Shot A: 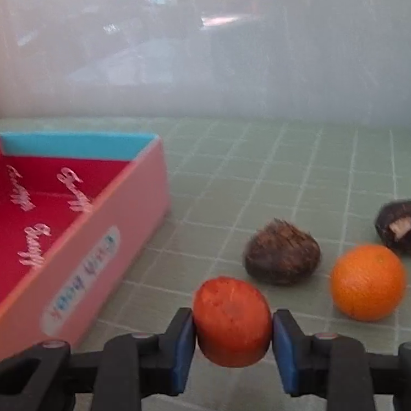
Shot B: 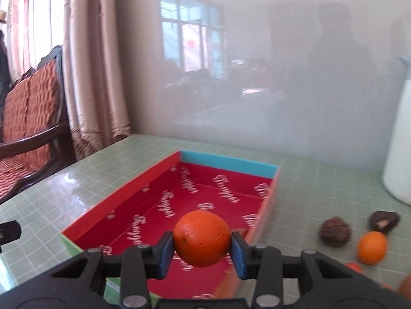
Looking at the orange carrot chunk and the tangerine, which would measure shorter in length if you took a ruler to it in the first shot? orange carrot chunk
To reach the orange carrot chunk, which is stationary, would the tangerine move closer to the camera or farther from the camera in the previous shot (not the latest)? closer
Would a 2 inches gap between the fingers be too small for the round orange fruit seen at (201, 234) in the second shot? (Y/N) N
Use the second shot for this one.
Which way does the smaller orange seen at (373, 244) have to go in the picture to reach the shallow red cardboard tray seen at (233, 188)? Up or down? up
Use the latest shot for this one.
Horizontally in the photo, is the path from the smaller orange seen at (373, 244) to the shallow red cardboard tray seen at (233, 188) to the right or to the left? left
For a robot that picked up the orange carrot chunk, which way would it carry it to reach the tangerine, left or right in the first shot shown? right
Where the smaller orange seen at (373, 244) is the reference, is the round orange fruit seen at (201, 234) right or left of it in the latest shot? left
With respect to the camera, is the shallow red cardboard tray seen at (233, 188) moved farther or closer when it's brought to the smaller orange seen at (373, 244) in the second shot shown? closer
